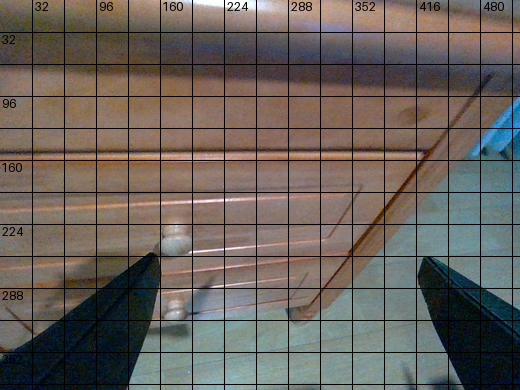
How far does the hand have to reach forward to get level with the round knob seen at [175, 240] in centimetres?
9.5
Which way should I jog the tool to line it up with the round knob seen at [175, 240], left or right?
left
